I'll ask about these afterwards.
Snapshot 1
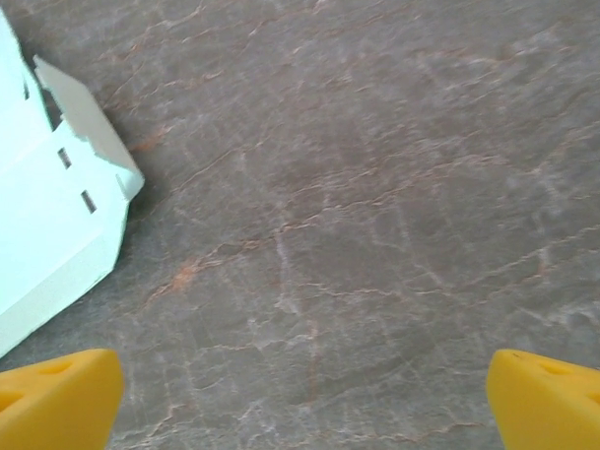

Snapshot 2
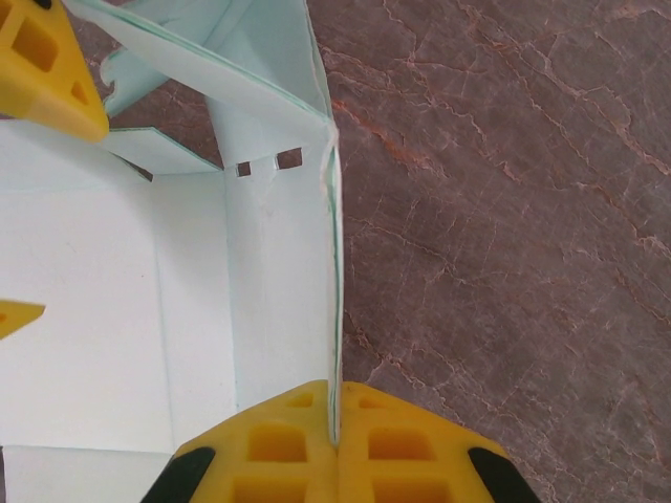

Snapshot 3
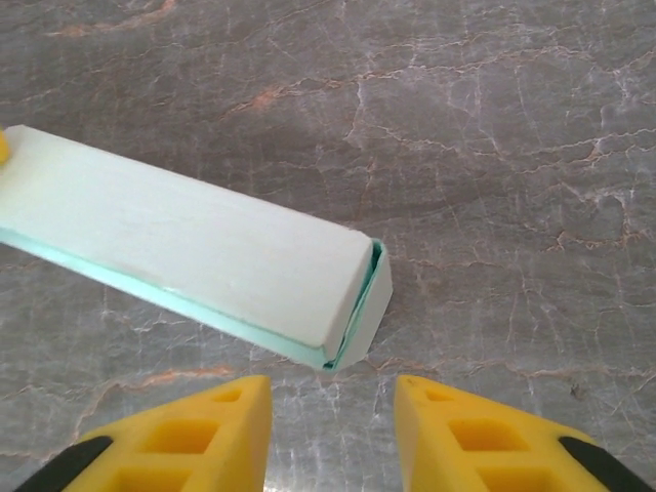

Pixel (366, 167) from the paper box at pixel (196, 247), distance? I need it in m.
0.135 metres

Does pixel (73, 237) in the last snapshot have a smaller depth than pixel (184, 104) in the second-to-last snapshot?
yes

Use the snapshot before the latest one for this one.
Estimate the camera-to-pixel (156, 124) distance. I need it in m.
0.234 metres

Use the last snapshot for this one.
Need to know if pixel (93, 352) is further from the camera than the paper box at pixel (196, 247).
yes

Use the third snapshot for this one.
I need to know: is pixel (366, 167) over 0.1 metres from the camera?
yes

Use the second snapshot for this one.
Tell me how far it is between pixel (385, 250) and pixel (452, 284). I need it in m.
0.043 metres

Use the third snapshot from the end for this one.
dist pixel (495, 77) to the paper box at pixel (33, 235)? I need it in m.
0.317 metres

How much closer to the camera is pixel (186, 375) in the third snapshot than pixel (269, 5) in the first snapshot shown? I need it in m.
0.053 metres

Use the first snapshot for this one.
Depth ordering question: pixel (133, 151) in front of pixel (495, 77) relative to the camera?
no

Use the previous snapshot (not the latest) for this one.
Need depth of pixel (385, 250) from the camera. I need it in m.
0.234 metres

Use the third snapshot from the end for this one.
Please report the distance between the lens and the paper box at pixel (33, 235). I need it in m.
0.265 metres

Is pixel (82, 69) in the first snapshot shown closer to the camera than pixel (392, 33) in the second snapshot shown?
no

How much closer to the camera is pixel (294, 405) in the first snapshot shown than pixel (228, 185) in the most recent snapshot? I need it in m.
0.049 metres

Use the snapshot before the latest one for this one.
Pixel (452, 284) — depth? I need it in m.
0.234 metres

